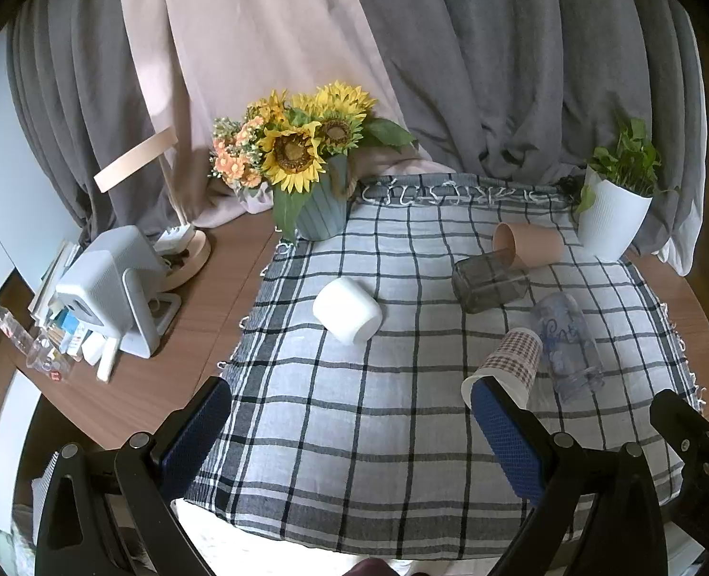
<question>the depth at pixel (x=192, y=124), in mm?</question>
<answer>535 mm.</answer>
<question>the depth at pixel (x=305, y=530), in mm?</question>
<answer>211 mm.</answer>
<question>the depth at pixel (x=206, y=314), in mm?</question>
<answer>450 mm.</answer>
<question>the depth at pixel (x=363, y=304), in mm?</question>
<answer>336 mm.</answer>
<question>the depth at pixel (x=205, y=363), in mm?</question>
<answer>379 mm.</answer>
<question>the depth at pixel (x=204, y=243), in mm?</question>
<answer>553 mm.</answer>
